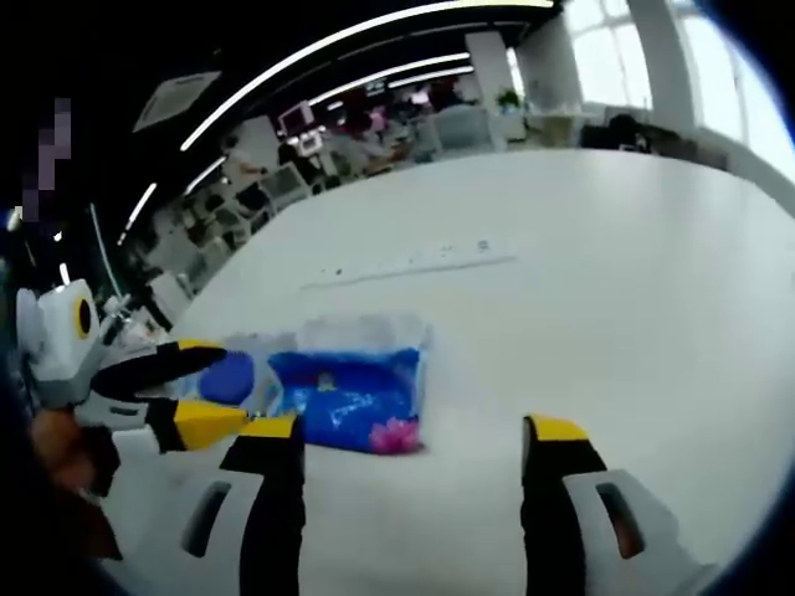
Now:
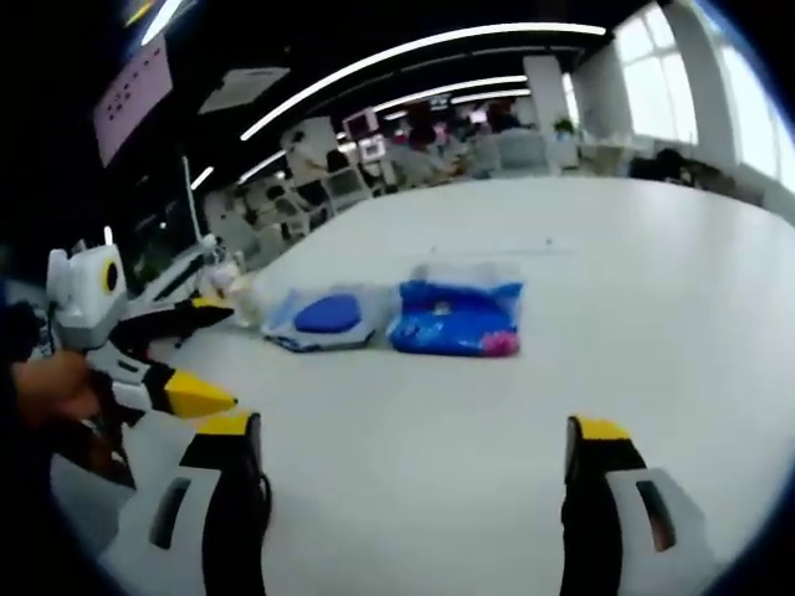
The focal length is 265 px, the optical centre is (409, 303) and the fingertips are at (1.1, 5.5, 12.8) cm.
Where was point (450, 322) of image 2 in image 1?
[337, 402]
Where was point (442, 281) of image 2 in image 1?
[319, 349]
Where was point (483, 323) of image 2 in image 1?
[378, 404]
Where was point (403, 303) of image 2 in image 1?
[279, 377]
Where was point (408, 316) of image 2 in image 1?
[290, 391]
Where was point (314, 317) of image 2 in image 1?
[214, 383]
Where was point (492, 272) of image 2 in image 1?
[386, 329]
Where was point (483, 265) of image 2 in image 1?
[376, 318]
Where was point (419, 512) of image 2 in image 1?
out of view
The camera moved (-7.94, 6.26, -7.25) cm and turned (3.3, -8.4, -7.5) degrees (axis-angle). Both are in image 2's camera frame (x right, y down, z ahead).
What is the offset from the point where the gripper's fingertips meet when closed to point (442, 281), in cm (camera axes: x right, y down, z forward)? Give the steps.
Match in image 1: (319, 349)
Lens distortion: small
Corrected for the turn = (319, 349) rotated by (-3.3, 8.4, 7.5) degrees = (354, 353)
Disparity in x = 354 - 442 = -88 px
Pixels from centre = 354 - 409 = -55 px
Depth = (focal length * move right - pixels from centre * move ahead) / disparity = (265 * (-7.94) - (-55) * (-7.25)) / (-88) = (-2104.1 - 398.75) / (-88) = -2502.85 / (-88) = 28.4 cm
Right of the camera = (x - centre x) * depth / focal length = (442 - 409) * 28.4 / 265 = 3.5 cm
Down from the camera = (y - centre y) * depth / focal length = (281 - 303) * 28.4 / 265 = -2.4 cm
From the fingertips = (right, down, depth) - fingertips = (3.5, -2.4, 28.4) - (1.1, 5.5, 12.8) = (2.4, -7.9, 15.6) cm
Between the fingers? no
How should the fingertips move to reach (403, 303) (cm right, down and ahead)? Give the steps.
Match in image 1: (279, 377)
Lens distortion: too large to triangulate
Depth by eye: about 28.4 cm
Right of the camera = (x - centre x) * depth / focal length = (403 - 409) * 28.4 / 265 = -0.6 cm
Down from the camera = (y - centre y) * depth / focal length = (303 - 303) * 28.4 / 265 = 0.0 cm
From the fingertips = (right, down, depth) - fingertips = (-0.6, 0.0, 28.4) - (1.1, 5.5, 12.8) = (-1.7, -5.5, 15.6) cm
Between the fingers? no
